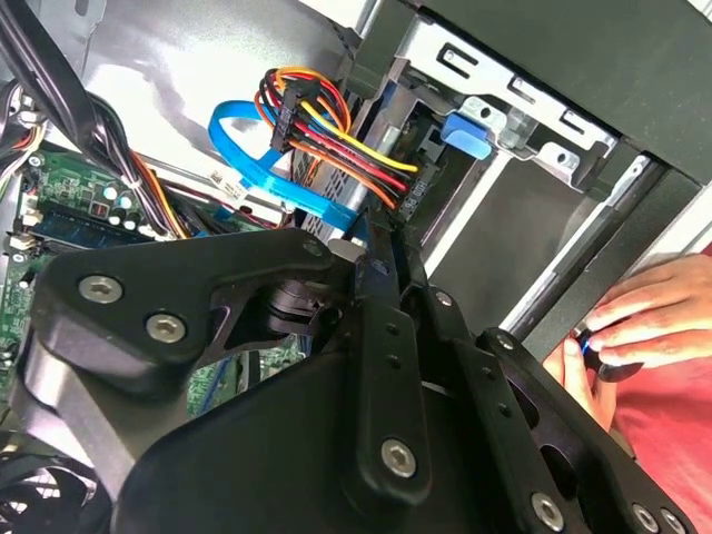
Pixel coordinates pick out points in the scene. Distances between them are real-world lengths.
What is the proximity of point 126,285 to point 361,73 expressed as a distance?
0.082 metres

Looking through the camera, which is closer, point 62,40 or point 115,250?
point 115,250

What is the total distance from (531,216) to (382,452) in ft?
0.583

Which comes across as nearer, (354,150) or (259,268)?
(259,268)

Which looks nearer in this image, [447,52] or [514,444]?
[514,444]

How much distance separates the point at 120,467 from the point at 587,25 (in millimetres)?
147

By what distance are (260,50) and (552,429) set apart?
0.257 m

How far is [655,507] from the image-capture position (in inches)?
3.26

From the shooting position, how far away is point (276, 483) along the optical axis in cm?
6.2

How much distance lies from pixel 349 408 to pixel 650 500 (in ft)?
0.205

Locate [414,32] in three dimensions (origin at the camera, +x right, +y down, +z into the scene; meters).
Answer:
(0.016, -0.062, 0.118)

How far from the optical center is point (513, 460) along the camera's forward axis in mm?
73

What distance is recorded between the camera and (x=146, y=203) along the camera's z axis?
0.229 metres

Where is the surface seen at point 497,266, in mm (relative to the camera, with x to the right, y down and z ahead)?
(73, 1, 225)

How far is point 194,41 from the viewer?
25.7cm

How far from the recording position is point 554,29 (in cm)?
11.8

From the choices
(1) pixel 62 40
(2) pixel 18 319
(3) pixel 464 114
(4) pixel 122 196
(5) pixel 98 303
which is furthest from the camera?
(2) pixel 18 319

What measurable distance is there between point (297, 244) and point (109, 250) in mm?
44

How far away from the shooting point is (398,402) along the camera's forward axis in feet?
0.246

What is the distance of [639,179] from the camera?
0.507 feet

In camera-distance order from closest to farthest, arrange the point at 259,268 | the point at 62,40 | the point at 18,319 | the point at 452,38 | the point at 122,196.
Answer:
1. the point at 259,268
2. the point at 452,38
3. the point at 62,40
4. the point at 122,196
5. the point at 18,319

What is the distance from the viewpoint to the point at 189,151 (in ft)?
0.954

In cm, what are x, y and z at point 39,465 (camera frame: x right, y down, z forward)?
(-23.4, 15.0, 32.3)
